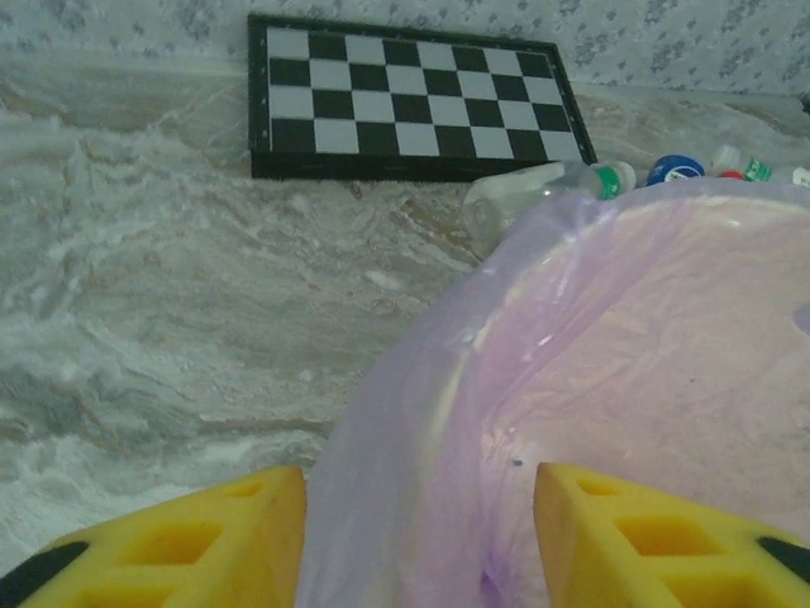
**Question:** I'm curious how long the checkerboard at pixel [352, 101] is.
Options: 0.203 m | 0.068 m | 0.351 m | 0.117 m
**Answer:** 0.351 m

